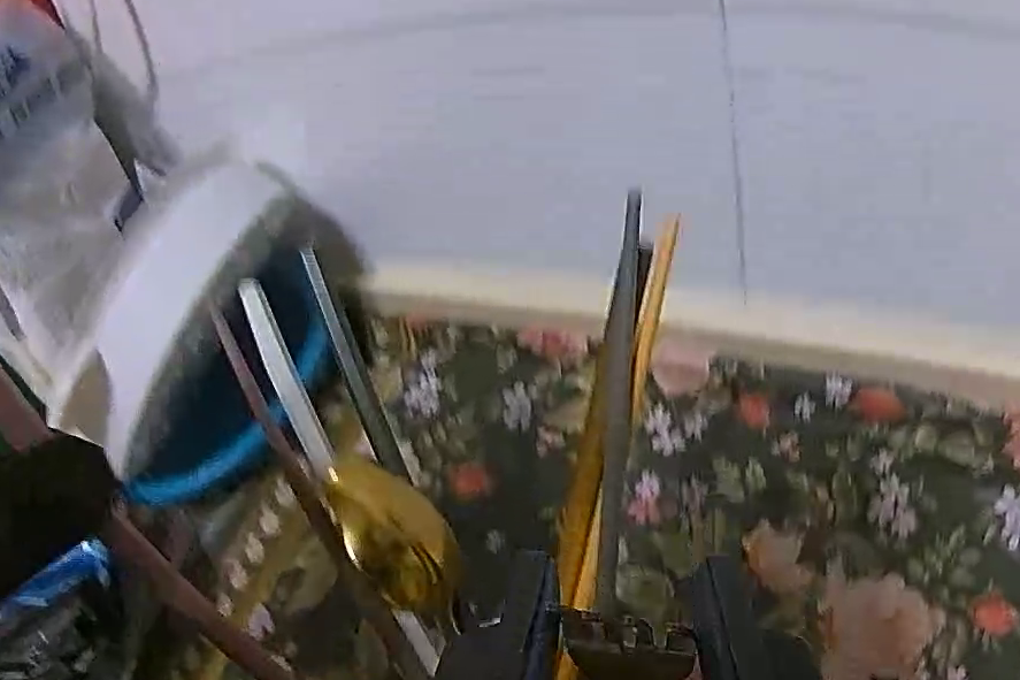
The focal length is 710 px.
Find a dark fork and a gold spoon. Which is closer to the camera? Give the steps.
Dark fork: at (630, 665), depth: about 11.2 cm
Gold spoon: at (396, 533), depth: about 18.6 cm
Depths: 11.2 < 18.6
Answer: dark fork
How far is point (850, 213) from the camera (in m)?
0.281
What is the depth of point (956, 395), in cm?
31.8
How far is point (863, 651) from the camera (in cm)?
27.1
